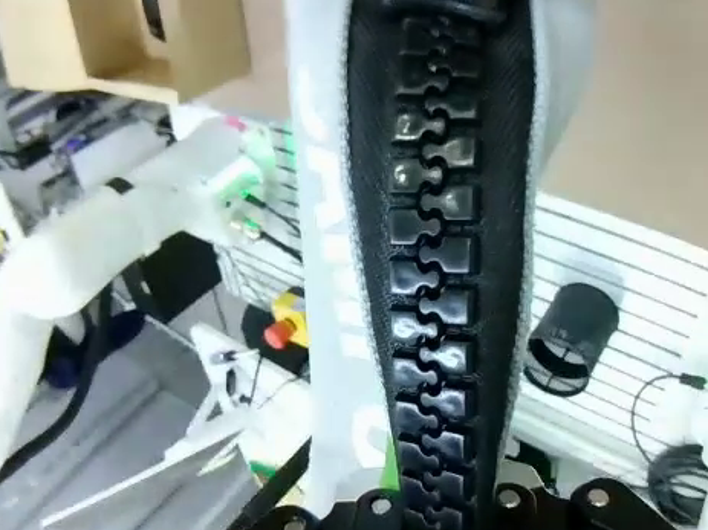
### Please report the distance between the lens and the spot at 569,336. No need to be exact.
~52 cm

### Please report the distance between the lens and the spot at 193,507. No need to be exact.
~307 cm

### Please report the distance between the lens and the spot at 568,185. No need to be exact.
~37 cm

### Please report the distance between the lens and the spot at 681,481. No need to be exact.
~59 cm

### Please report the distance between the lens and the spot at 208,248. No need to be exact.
~239 cm

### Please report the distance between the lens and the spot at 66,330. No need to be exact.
~252 cm

